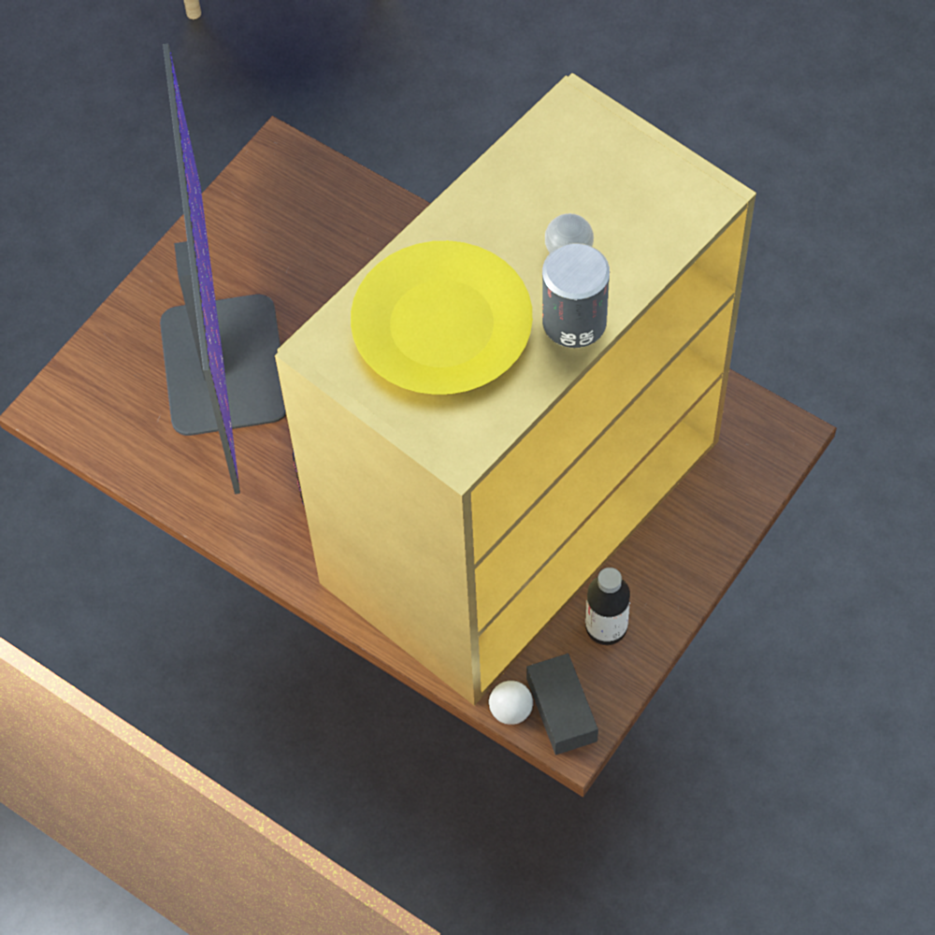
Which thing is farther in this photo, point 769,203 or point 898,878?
point 769,203

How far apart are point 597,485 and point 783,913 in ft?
3.070

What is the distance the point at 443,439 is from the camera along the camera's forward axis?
242.5cm

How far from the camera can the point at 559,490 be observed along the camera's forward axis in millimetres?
2828

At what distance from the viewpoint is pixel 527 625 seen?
2948 millimetres

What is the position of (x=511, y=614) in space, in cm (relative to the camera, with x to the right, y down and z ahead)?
(6.0, 20.0, 295.6)

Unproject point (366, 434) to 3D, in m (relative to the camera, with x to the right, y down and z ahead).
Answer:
(-0.115, -0.037, 2.461)

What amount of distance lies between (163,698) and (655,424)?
1134mm

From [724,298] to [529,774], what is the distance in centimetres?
107.9

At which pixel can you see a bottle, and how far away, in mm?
[608,608], 2852 mm

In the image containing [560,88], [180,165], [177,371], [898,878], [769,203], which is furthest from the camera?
[769,203]

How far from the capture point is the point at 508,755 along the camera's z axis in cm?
353.5

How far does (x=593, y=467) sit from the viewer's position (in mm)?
2843

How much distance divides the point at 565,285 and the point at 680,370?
556 mm

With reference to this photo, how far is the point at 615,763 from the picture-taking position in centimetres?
352.4

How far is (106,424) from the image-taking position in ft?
10.285

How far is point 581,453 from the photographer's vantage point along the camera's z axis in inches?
103.80

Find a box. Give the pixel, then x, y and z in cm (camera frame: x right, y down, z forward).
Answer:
(562, 704), at (12.4, 31.1, 286.0)

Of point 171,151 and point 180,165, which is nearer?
point 180,165
